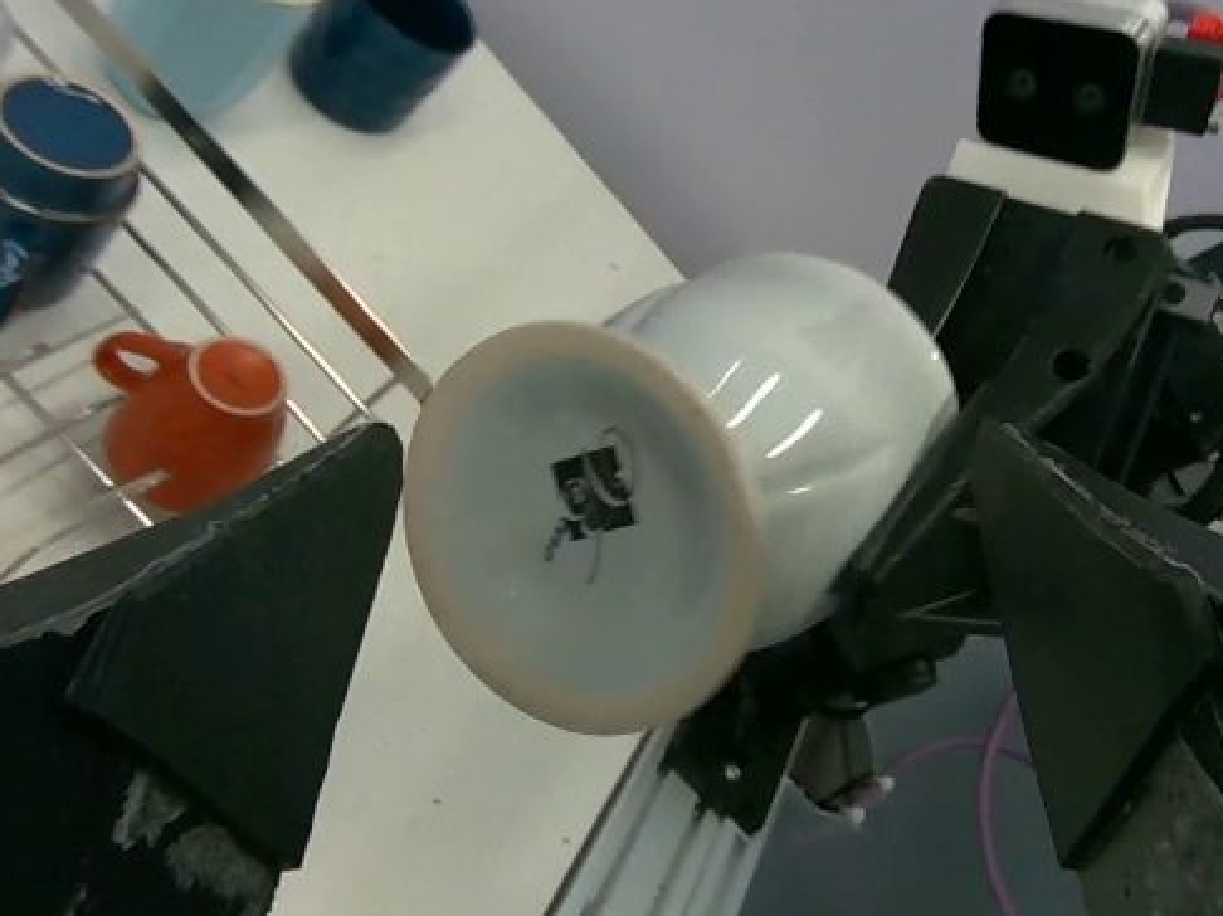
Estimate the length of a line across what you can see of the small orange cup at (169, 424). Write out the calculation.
Actual size ~ 6.7 cm
Opposite edges: (106, 424), (283, 424)
Size in the image = 283 - 106 = 177 px
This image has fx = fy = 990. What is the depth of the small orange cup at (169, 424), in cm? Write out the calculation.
Distance from the camera = focal length * actual size / size in the image = 990 * 6.7 / 177 = 37.5 cm
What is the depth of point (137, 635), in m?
0.08
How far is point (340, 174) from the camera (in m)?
0.60
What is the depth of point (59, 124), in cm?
36.2
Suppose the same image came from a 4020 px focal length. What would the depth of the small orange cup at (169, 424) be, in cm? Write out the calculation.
Distance from the camera = focal length * actual size / size in the image = 4020 * 6.7 / 177 = 152.2 cm
